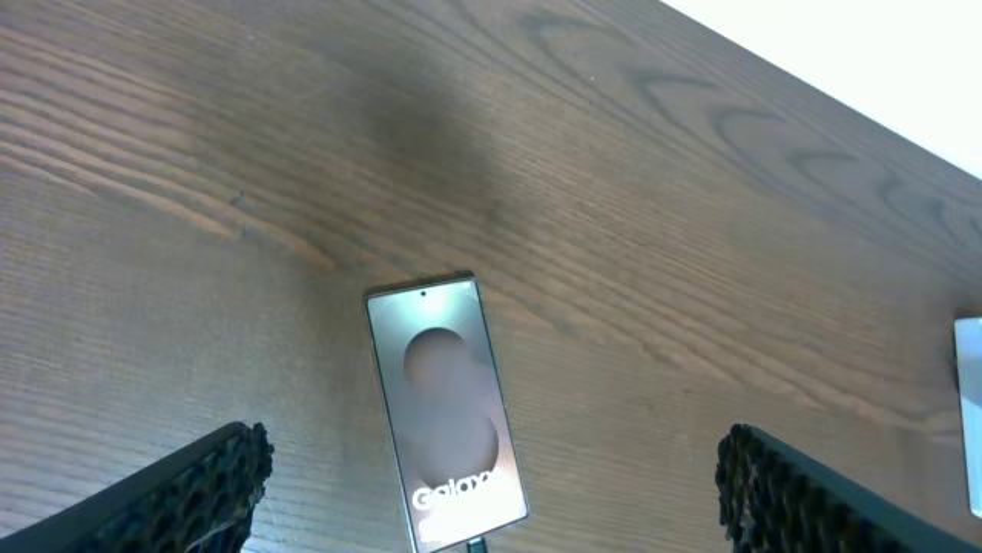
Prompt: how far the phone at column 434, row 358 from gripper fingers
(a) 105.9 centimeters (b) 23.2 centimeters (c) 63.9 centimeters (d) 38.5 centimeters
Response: b

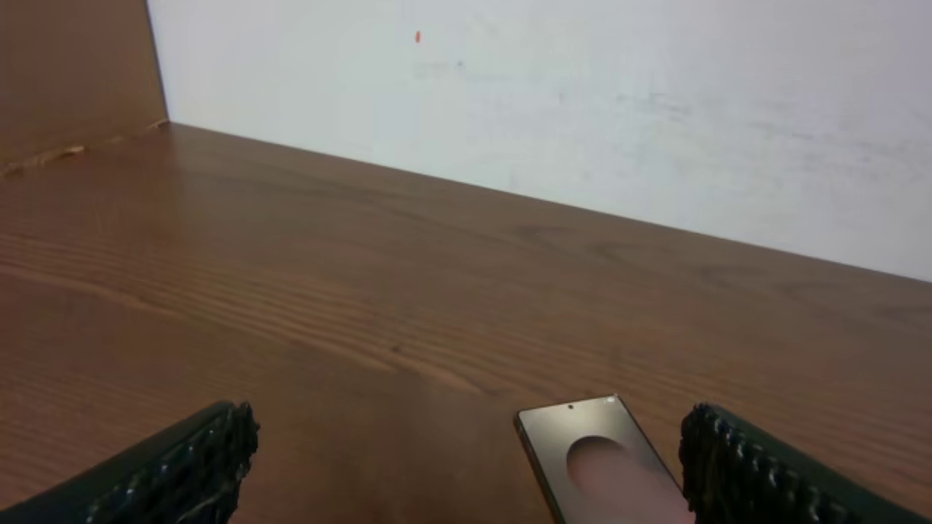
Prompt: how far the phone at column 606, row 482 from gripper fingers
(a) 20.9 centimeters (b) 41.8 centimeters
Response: a

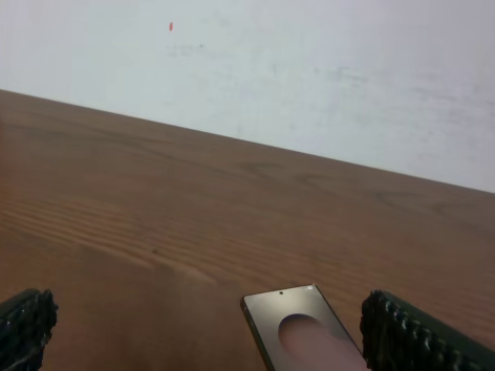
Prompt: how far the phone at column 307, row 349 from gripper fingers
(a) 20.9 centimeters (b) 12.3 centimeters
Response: a

